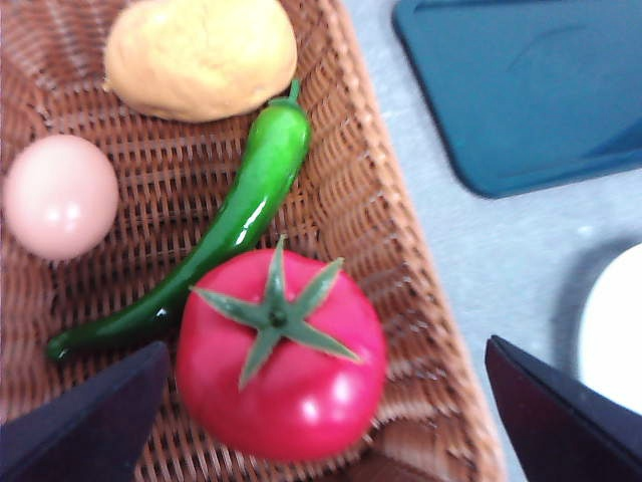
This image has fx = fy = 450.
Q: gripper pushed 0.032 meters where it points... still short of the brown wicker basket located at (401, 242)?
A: Yes.
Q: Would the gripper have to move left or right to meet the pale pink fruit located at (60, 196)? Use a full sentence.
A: To reach the pale pink fruit located at (60, 196), the hand has to go left.
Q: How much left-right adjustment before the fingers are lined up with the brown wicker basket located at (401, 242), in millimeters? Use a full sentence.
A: The lateral shift required before the jaws line up with the brown wicker basket located at (401, 242) is 31 millimeters right.
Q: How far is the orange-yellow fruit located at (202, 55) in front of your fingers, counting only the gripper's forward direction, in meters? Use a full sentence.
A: The remaining forward travel before the fingers are even with the orange-yellow fruit located at (202, 55) is 0.116 meters.
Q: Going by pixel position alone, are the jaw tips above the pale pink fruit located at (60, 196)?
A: No.
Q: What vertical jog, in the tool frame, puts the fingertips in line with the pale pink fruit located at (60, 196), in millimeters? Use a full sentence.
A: The gripper's vertical error to the pale pink fruit located at (60, 196), expressed in its own frame, is 22 millimeters up.
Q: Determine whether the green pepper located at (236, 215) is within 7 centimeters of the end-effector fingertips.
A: No.
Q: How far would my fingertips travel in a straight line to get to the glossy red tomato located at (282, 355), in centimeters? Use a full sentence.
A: The gap from the gripper tips to the glossy red tomato located at (282, 355) is around 3.5 centimeters.
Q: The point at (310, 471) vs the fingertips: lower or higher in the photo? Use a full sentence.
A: In the photo, the point at (310, 471) appears lower than the fingertips.
